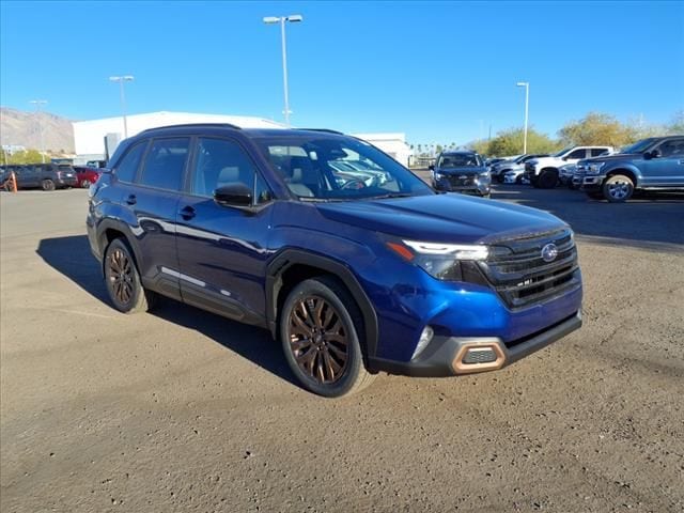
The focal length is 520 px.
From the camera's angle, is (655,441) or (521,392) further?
(521,392)

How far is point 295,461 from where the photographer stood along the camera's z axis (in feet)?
9.26

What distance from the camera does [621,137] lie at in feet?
163

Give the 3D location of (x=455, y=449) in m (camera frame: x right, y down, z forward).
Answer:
(0.62, 1.05, 2.85)

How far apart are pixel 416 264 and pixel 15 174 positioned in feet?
121

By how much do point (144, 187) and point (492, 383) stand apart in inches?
140

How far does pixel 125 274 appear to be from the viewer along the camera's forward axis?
17.5 ft

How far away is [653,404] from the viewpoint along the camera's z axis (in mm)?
3203

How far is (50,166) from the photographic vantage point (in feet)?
105

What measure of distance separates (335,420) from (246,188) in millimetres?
1637

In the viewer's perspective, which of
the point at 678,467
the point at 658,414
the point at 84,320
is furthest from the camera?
the point at 84,320

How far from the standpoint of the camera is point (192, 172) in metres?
4.39

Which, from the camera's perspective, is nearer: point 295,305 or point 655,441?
point 655,441

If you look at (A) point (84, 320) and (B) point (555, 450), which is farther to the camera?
(A) point (84, 320)

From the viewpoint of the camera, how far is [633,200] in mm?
15875

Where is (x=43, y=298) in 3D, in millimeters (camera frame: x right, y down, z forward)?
(-3613, 511, 6305)

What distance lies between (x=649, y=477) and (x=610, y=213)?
11.5 m

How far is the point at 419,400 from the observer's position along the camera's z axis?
3.41 meters

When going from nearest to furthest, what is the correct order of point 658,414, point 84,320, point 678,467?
point 678,467 < point 658,414 < point 84,320

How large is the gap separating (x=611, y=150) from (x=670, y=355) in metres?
22.5

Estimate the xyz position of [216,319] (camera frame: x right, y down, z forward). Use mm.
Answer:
(-1270, 632, 5270)

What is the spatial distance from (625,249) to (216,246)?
658 centimetres

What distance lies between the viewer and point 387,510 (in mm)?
2410
